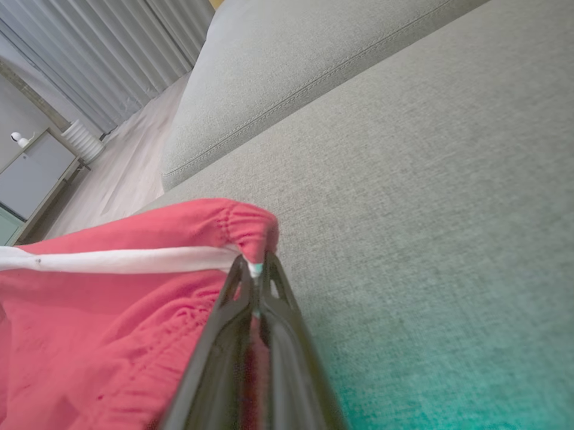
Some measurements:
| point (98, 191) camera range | 200.0 centimetres. |
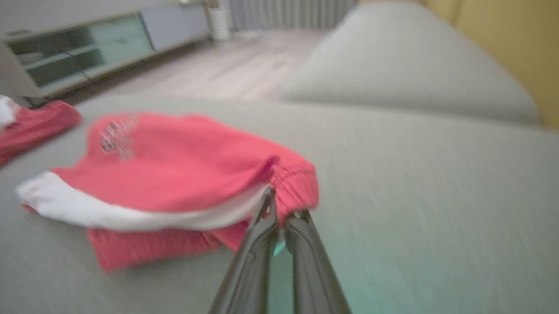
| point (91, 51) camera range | 163.2 centimetres. |
